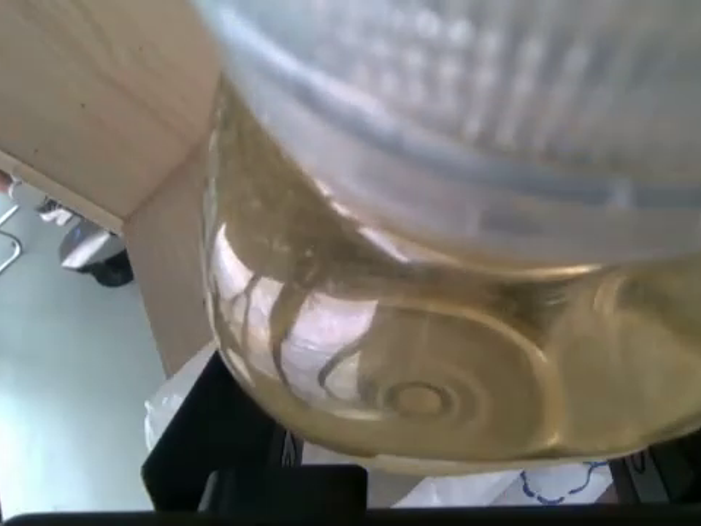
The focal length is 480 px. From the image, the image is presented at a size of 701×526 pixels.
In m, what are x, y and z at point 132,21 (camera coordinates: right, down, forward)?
(-0.202, -0.225, 0.461)

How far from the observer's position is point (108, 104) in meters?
0.492

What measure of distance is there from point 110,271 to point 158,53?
134.7 centimetres

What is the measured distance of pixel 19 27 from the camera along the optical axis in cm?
43.2

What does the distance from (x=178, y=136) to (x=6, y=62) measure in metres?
0.152

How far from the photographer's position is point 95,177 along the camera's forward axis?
0.527 metres

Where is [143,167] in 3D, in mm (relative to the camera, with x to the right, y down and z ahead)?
(-224, -105, 541)

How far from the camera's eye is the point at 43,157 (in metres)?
0.495

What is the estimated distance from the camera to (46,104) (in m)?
0.471

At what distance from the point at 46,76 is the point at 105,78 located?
0.048 metres

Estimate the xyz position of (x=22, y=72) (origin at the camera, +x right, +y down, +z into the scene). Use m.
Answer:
(-0.291, -0.170, 0.450)

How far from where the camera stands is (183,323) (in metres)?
0.374

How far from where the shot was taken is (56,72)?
1.508 feet

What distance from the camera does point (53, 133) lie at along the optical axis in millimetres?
488

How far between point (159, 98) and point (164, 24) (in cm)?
7.2

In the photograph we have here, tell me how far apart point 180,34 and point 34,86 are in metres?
0.139

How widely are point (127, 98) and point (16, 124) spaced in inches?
3.88

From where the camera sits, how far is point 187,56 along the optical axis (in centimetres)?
49.5
